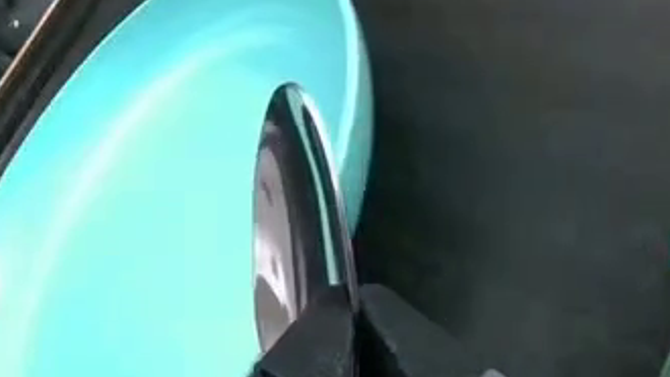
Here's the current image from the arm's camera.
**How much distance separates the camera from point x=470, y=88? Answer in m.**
0.204 metres

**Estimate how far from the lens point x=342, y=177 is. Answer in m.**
0.169 metres

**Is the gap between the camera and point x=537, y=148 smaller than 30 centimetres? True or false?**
True

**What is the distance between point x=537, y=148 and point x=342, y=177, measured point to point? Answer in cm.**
5.3 centimetres

